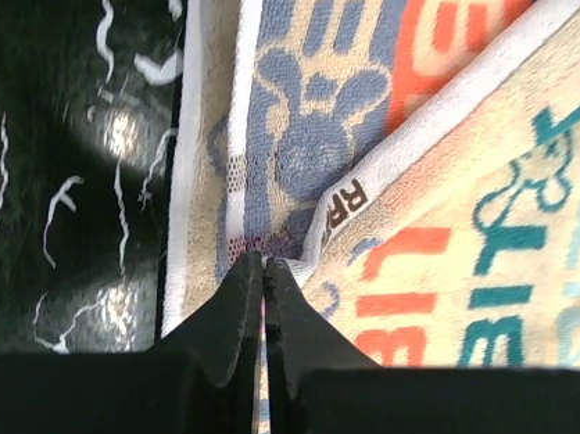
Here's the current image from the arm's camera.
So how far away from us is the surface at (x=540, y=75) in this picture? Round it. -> 8 in
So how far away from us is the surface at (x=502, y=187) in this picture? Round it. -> 9 in
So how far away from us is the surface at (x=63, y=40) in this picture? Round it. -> 6 in
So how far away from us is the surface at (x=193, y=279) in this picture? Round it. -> 7 in
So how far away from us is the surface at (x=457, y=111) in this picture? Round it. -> 7 in
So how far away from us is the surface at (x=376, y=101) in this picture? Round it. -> 7 in
